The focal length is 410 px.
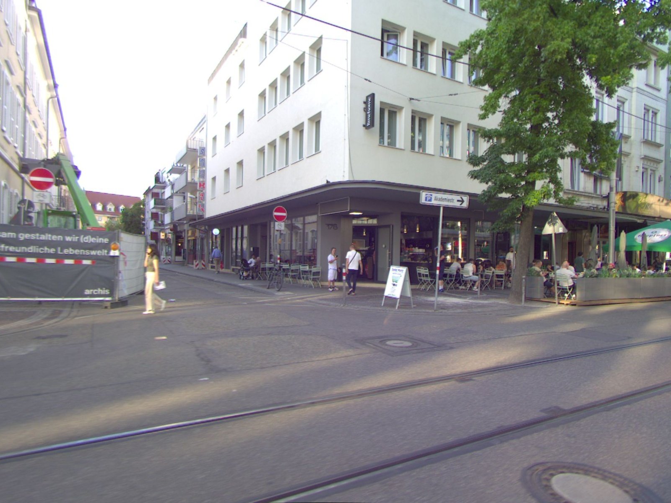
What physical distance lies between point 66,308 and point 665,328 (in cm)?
1369

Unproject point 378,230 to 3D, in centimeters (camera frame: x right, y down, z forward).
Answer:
(182, -85, 1750)

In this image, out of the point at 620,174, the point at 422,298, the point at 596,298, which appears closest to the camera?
the point at 422,298

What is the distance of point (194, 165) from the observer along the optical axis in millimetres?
38921

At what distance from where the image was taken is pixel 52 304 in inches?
414

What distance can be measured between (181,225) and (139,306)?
3582 centimetres

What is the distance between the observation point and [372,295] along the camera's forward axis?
44.8 feet

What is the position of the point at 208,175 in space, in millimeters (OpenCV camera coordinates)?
(-10354, -5987, 33402)

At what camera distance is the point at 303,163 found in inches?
732

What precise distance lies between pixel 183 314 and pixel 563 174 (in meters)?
21.7

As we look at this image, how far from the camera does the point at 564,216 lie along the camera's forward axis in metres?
22.5

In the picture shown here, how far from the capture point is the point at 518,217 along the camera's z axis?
14111 millimetres

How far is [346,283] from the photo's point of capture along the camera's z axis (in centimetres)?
1447

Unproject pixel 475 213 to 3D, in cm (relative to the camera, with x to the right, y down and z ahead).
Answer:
(649, -167, 1937)

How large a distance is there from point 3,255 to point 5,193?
936 cm

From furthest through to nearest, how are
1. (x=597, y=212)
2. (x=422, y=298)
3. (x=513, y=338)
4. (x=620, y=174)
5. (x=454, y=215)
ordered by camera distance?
(x=620, y=174) → (x=597, y=212) → (x=454, y=215) → (x=422, y=298) → (x=513, y=338)

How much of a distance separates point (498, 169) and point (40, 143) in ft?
98.8

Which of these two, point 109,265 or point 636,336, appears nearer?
point 636,336

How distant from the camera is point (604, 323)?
9.57 meters

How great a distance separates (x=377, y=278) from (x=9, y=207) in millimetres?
16295

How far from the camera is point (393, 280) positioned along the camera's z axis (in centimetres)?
1192

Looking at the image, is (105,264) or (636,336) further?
(105,264)
